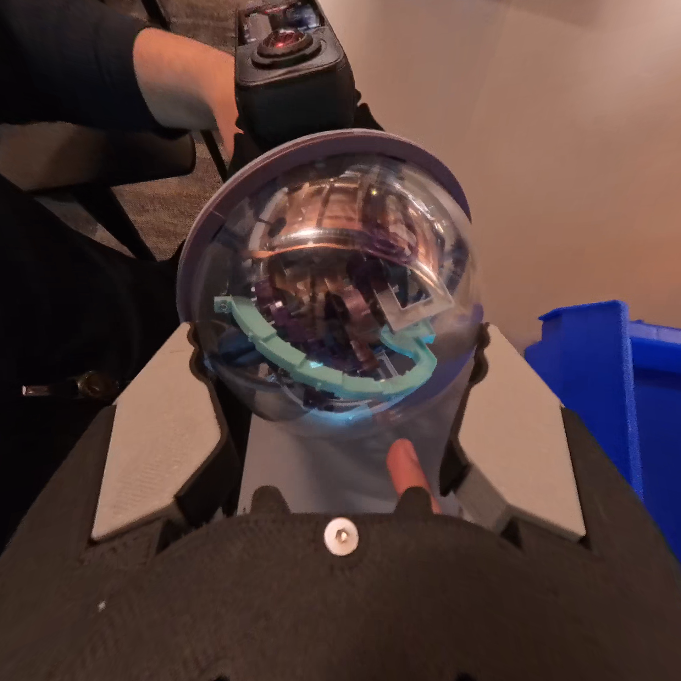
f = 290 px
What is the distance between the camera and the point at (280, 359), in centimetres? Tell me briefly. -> In camera coordinates, the point at (280, 359) has a depth of 10.9 centimetres.
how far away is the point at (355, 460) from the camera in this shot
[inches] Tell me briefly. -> The z-distance from the camera to the point at (355, 460) is 9.0 inches.
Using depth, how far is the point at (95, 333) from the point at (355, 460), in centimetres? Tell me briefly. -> The point at (95, 333) and the point at (355, 460) are 25.6 centimetres apart.
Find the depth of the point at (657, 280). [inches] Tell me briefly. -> The estimated depth of the point at (657, 280) from the camera is 10.7 inches.
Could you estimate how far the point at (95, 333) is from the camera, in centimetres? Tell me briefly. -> The z-distance from the camera to the point at (95, 333) is 25.9 centimetres.
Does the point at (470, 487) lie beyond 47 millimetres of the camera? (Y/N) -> Y
